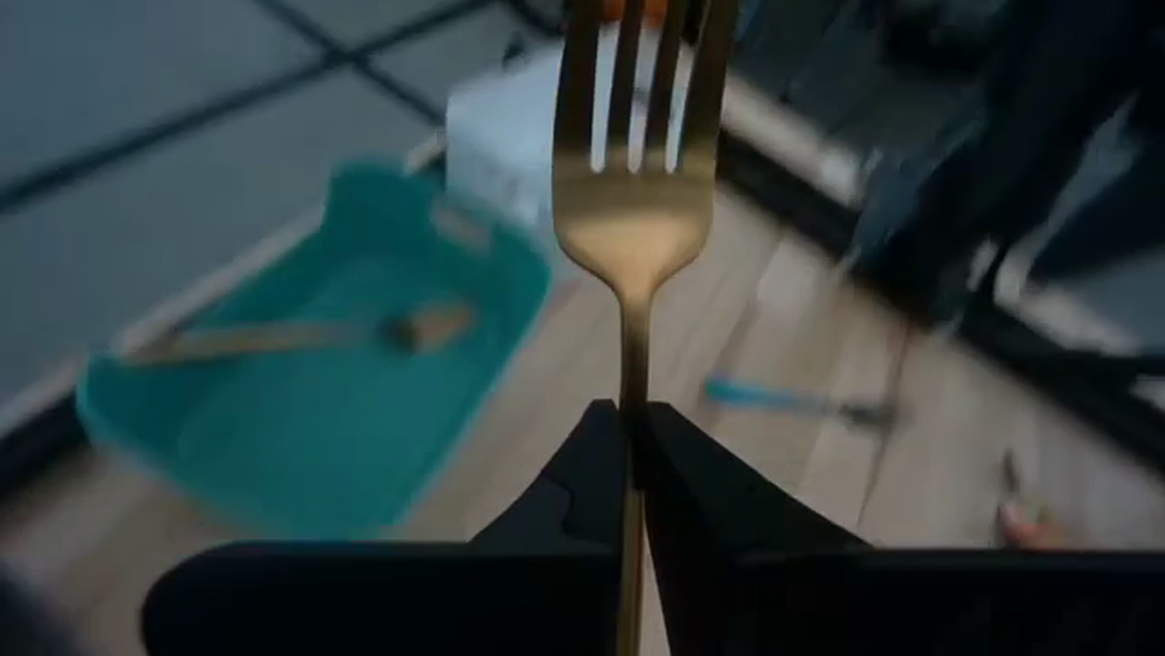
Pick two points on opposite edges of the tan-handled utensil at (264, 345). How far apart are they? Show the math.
True size ≈ 18.3 cm
Edge pixels: (126, 360), (470, 324)
Size in pixels = √((470 - 126)² + (360 - 324)²) = 346 px
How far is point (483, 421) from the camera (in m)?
0.360
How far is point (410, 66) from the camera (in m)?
1.863
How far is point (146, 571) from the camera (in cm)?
26.7
